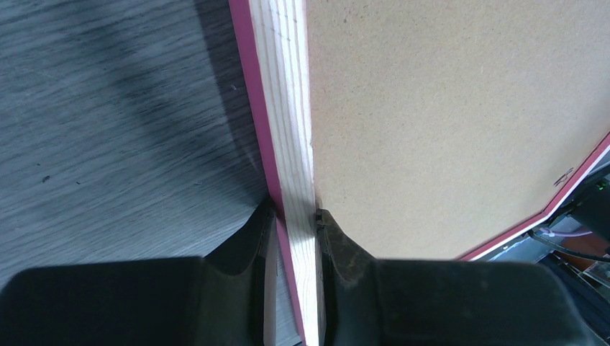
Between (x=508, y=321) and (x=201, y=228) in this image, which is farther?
(x=201, y=228)

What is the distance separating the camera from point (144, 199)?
4.53 inches

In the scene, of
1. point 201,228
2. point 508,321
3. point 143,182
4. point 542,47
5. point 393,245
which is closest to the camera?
point 508,321

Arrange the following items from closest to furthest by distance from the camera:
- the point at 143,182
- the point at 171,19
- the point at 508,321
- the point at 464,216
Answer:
the point at 508,321 < the point at 171,19 < the point at 143,182 < the point at 464,216

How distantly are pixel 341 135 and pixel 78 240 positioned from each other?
0.365ft

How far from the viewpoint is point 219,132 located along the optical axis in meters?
0.11

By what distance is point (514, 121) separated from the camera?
200mm

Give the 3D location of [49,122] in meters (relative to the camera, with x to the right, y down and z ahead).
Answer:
(-0.070, -0.014, 0.084)

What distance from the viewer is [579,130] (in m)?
0.26

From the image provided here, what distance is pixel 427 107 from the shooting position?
153 millimetres

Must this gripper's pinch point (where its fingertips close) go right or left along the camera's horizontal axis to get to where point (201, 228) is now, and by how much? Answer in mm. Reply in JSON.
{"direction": "left", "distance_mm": 44}

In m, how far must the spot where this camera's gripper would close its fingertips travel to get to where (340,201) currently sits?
0.03

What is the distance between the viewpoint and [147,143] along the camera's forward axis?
0.332 feet

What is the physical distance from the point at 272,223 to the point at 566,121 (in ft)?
0.83

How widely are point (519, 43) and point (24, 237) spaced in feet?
0.73

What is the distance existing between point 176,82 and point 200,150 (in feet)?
0.09

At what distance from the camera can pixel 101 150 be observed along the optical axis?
9.6 cm

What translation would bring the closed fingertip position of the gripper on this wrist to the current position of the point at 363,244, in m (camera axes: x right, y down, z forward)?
(0.044, 0.032, 0.069)

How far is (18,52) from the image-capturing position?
0.07m

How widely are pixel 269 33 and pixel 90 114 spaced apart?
5.7 cm

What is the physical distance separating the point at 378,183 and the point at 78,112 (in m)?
0.14

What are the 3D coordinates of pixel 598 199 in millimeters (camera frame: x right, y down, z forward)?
(394, 35, 412)

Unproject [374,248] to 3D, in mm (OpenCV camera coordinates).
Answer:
(52, 55, 230)

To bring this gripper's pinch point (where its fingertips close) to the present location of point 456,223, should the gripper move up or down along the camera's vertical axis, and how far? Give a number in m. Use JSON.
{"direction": "down", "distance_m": 0.026}

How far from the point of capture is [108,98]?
0.09m

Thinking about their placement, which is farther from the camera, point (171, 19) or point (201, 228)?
point (201, 228)
